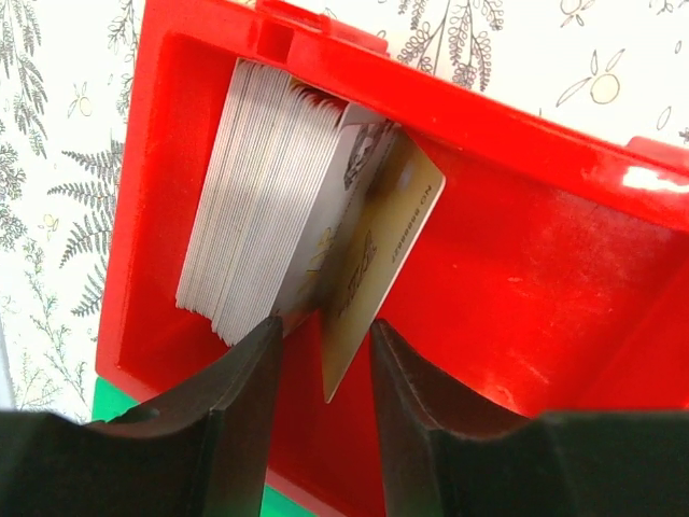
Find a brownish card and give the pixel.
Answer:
(380, 259)
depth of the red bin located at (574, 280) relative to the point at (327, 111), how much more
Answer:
42 millimetres
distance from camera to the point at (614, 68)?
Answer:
141 millimetres
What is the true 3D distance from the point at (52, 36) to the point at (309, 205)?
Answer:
171 millimetres
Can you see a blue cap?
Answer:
no
